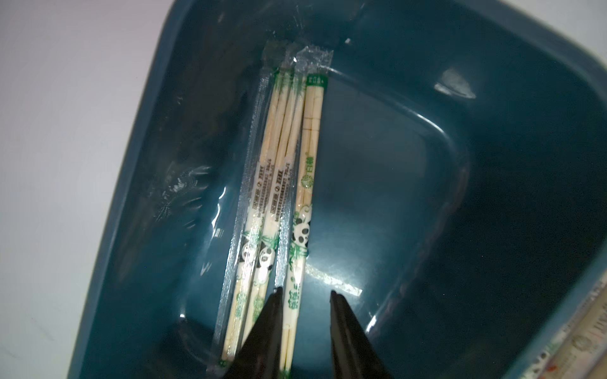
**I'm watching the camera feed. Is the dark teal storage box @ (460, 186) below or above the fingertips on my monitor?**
above

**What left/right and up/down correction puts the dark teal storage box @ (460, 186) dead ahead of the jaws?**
right by 3.7 in / up by 1.2 in

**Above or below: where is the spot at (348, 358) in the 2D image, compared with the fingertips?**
below

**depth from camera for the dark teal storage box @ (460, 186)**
5.1 in

